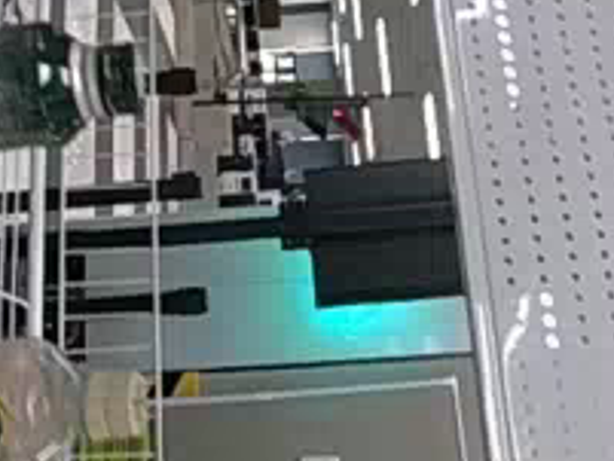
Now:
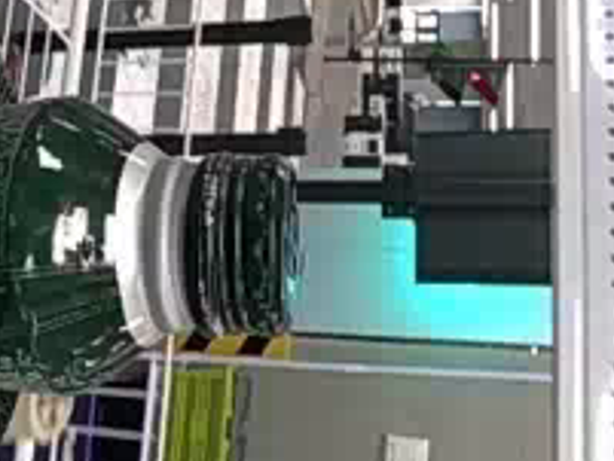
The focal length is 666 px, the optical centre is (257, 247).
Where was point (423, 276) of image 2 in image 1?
[323, 301]
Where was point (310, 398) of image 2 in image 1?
[223, 432]
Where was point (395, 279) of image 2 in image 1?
[297, 307]
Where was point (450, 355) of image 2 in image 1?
[350, 374]
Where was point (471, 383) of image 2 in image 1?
[372, 397]
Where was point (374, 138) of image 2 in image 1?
[246, 177]
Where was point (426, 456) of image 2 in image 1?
out of view
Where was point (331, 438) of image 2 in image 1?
out of view
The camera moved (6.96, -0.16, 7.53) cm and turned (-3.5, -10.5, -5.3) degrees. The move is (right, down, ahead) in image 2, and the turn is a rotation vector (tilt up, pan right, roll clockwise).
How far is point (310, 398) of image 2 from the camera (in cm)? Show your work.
Match in image 1: (223, 432)
Lens distortion: small
Without the rotation = (223, 432) rotated by (3.5, 10.5, 5.3) degrees = (330, 391)
Disparity in x = 330 - 310 = 20 px
Pixels from centre = 330 - 257 = 73 px
Depth = (focal length * move right - pixels from centre * move ahead) / disparity = (666 * 6.96 - 73 * 7.53) / 20 = (4635.36 - 549.69) / 20 = 4085.67 / 20 = 204.3 cm
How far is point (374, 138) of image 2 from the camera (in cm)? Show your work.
Match in image 1: (246, 177)
Lens distortion: small
Without the rotation = (246, 177) rotated by (3.5, 10.5, 5.3) degrees = (378, 139)
Disparity in x = 378 - 374 = 4 px, too small to triangulate
Estimated depth ≈ 844.2 cm
